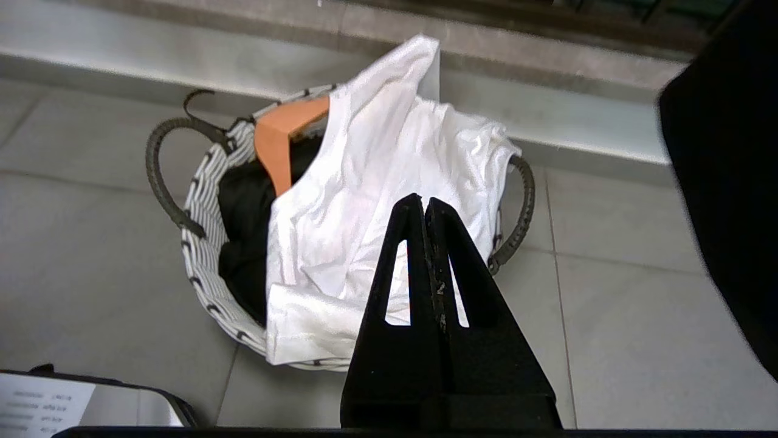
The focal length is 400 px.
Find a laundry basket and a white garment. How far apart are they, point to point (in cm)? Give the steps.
Laundry basket: pixel (231, 152), depth: about 48.3 cm
White garment: pixel (403, 146), depth: about 49.0 cm
Offset across the image: about 21.1 cm
Depth offset = 49.0 - 48.3 = 0.7 cm
Distance = sqrt(offset across the image^2 + depth offset^2) = sqrt(21.1^2 + 0.7^2) = 21.1 cm
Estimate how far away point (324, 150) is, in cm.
47.8
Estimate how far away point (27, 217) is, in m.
0.733
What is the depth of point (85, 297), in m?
0.672
